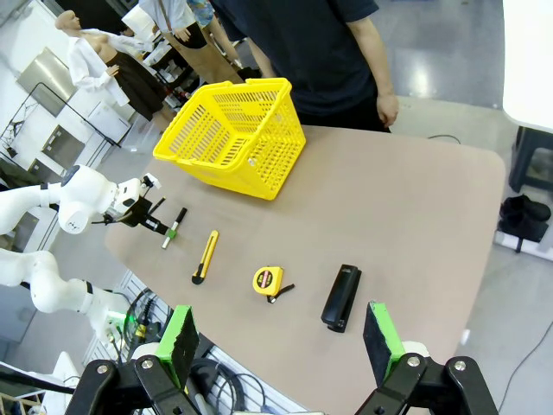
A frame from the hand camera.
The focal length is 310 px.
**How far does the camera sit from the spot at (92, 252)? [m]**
The spot at (92, 252) sits about 2.887 meters away.

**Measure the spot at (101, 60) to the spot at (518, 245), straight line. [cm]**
It's about 277.2 centimeters.

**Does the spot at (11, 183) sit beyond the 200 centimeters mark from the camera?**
Yes

